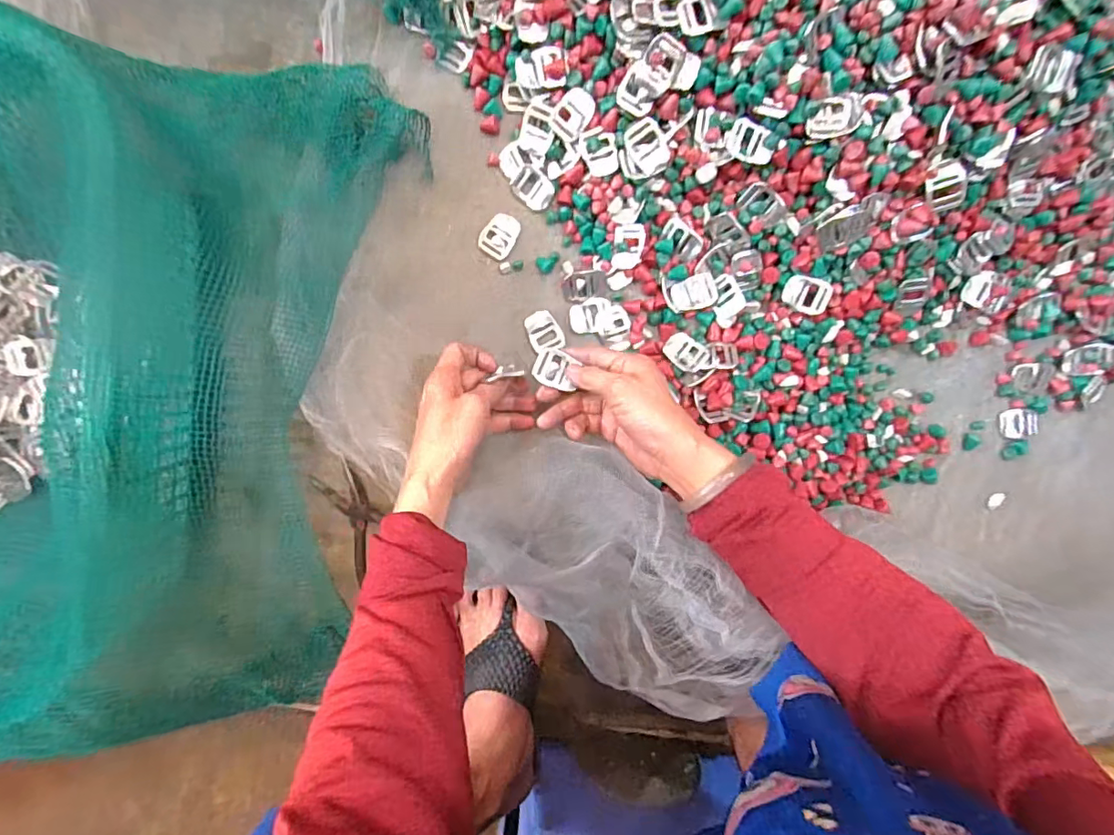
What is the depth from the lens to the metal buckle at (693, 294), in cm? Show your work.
Edge pixels: (666, 303), (716, 285)
Actual span across the view ≈ 4.8 cm
Span in pixels = √((716 − 666)² + (303 − 285)²) = 53 px
Focal length ≈ 520 px
Distance = focal length × actual span ÷ span in pixels = 520 × 4.8 ÷ 53 = 47.1 cm
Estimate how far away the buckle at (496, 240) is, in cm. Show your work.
Edge pixels: (512, 216), (486, 255)
Actual span across the view ≈ 4.3 cm
Span in pixels = √((512 − 486)² + (255 − 216)²) = 47 px
Distance = focal length × actual span ÷ span in pixels = 520 × 4.3 ÷ 47 = 47.6 cm
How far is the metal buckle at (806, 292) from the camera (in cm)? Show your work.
Edge pixels: (783, 286), (829, 302)
Actual span across the view ≈ 4.3 cm
Span in pixels = √((829 − 783)² + (302 − 286)²) = 49 px
Distance = focal length × actual span ÷ span in pixels = 520 × 4.3 ÷ 49 = 45.6 cm
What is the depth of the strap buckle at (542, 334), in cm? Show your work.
Edge pixels: (537, 310), (551, 348)
Actual span across the view ≈ 3.7 cm
Span in pixels = √((551 − 537)² + (348 − 310)²) = 40 px
Distance = focal length × actual span ÷ span in pixels = 520 × 3.7 ÷ 40 = 48.1 cm
